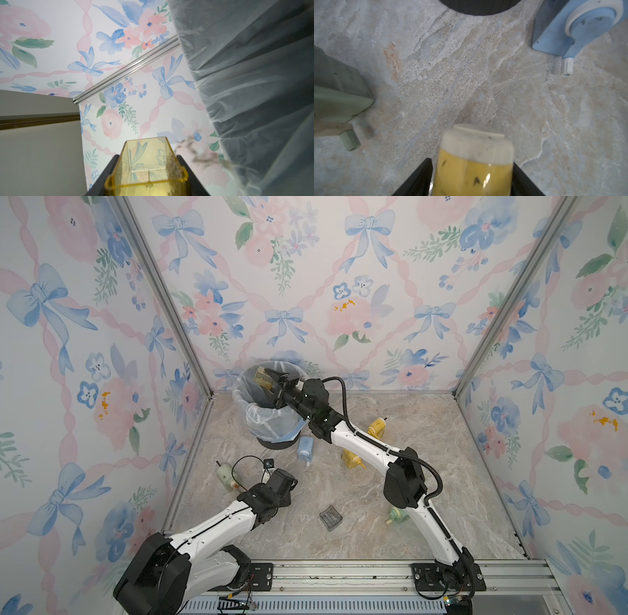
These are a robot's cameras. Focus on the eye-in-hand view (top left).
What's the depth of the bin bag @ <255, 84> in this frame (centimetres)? 12.7 cm.
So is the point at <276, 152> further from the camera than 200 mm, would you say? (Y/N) N.
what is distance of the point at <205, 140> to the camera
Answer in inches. 15.9 in.
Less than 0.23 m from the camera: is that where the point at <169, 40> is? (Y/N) N.
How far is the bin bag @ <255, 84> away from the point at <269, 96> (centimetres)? 1.7 cm.
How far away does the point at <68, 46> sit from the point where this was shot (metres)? 0.349 m.
